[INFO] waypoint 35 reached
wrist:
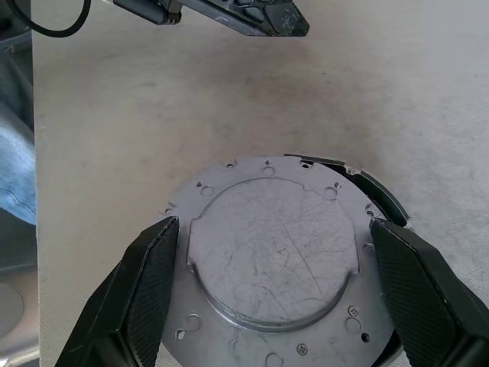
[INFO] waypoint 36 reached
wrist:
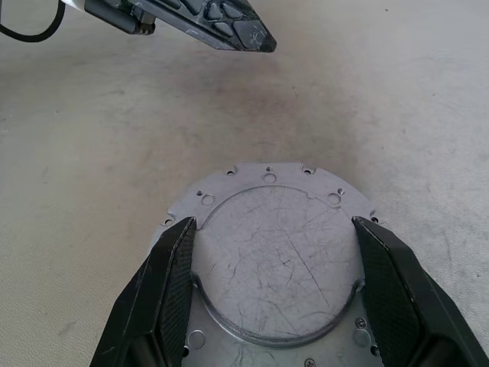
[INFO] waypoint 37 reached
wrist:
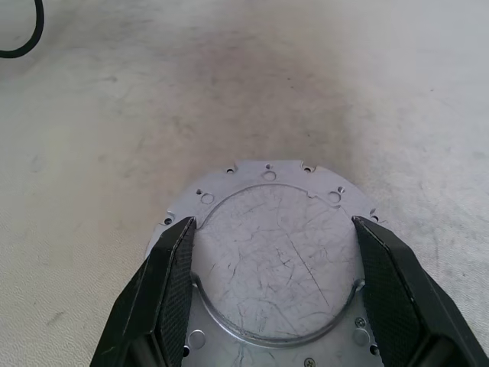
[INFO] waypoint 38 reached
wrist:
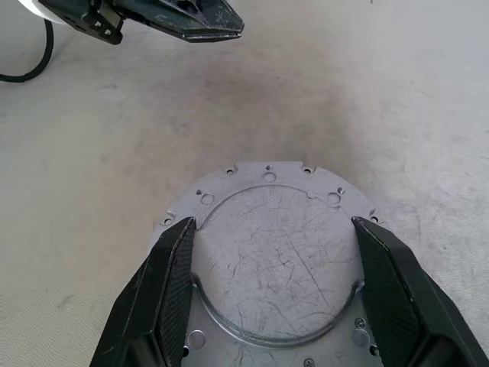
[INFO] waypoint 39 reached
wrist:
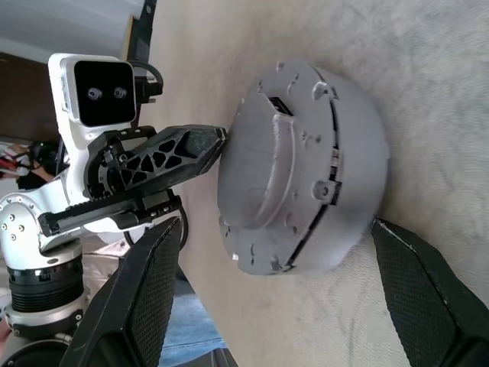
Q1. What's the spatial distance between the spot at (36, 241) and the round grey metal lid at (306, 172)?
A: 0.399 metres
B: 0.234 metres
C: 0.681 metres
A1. B

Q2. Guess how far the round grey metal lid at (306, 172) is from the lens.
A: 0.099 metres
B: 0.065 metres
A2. A

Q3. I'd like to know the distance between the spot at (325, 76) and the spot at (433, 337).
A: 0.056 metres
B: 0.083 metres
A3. B

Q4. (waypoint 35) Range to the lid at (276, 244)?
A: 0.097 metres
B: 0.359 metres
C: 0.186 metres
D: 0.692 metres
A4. A

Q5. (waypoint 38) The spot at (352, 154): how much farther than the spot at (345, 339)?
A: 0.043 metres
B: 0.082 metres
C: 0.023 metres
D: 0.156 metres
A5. B

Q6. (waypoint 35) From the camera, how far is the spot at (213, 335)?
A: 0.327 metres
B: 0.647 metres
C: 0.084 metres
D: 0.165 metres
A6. C

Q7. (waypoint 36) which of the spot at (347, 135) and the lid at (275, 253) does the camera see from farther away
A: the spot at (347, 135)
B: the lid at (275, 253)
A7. A

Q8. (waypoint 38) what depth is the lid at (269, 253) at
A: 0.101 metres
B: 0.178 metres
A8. A

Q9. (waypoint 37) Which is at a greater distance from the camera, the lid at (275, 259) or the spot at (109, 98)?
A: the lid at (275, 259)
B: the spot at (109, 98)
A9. B

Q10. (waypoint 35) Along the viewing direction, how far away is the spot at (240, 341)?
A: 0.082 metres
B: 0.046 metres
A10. A

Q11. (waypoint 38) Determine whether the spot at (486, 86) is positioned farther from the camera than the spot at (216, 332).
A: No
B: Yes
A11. B

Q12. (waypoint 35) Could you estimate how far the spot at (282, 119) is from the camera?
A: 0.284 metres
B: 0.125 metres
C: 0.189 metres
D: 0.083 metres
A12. C

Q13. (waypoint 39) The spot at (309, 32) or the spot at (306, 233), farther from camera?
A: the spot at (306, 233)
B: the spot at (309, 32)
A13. B

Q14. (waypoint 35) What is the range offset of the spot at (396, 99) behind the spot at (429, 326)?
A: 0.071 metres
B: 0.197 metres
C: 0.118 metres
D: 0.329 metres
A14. C

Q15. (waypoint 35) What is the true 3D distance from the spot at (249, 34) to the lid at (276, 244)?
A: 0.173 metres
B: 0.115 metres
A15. B

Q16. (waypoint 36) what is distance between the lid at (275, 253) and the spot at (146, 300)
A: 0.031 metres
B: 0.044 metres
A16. B

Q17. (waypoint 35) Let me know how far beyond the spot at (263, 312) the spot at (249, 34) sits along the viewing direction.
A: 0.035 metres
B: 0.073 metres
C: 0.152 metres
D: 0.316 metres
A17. B

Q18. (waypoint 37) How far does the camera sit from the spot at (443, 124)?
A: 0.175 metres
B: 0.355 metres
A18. A

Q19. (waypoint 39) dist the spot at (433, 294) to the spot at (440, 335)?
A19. 0.009 metres

